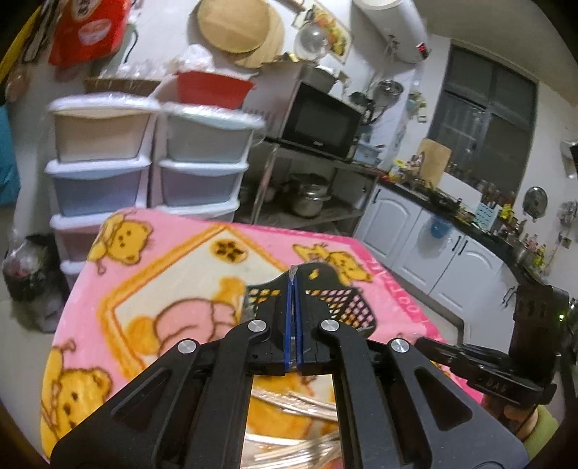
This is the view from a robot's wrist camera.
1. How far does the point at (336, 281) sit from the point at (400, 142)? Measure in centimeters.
215.4cm
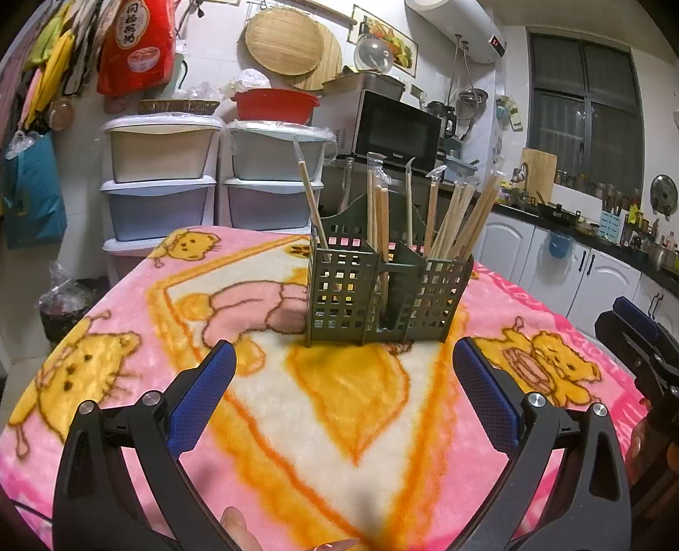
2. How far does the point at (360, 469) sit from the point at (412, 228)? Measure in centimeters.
26.9cm
